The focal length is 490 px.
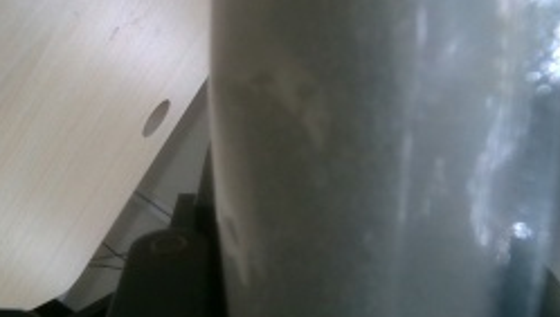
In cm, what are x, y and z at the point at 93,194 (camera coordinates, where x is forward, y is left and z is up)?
(53.2, 20.6, -3.9)

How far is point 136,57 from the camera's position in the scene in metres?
0.420

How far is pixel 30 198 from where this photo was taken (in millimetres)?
399

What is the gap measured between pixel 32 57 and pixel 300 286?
0.919ft

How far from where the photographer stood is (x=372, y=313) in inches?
2.56

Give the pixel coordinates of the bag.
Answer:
(387, 145)

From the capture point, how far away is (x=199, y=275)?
7.2 centimetres

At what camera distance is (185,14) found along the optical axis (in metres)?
0.462

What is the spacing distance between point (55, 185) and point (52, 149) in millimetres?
56

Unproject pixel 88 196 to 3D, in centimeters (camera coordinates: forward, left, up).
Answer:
(52.3, 20.8, -4.1)

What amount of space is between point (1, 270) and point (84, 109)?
0.173 meters

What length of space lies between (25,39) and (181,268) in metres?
0.253

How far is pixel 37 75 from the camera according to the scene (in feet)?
0.996

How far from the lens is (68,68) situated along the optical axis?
1.090 ft

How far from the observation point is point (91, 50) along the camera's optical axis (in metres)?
0.344
